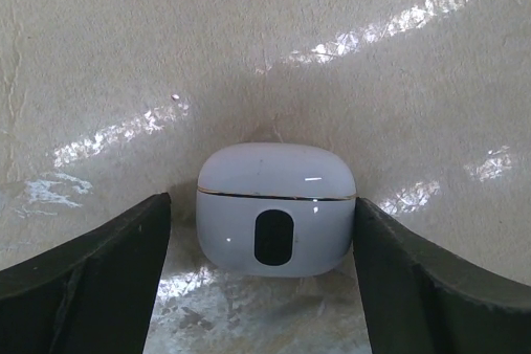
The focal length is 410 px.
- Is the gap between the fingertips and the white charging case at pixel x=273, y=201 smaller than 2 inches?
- yes
